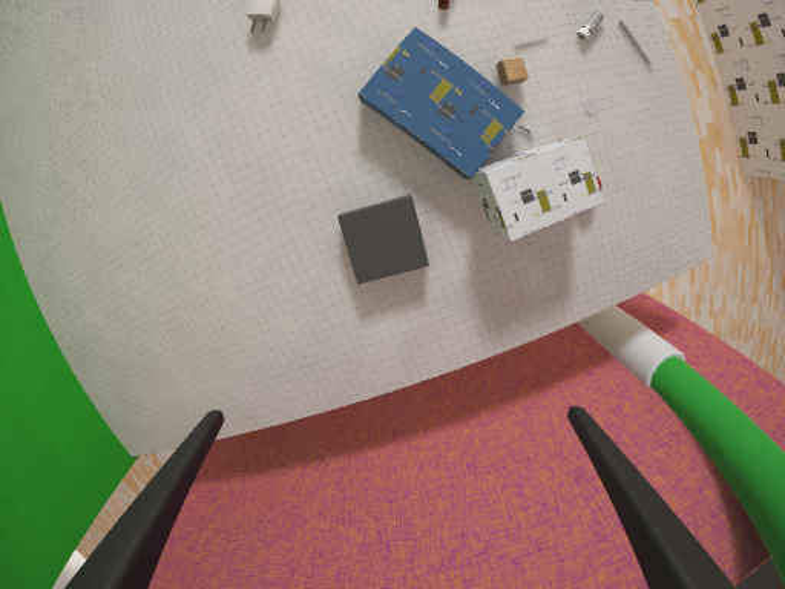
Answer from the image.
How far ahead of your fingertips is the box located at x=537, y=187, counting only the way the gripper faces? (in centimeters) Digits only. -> 25.8
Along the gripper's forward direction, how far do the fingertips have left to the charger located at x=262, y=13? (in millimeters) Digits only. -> 310
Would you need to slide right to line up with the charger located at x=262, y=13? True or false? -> false
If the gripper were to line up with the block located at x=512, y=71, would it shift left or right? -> right
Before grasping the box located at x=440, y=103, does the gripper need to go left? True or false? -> false
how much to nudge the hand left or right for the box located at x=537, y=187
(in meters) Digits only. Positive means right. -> +0.136
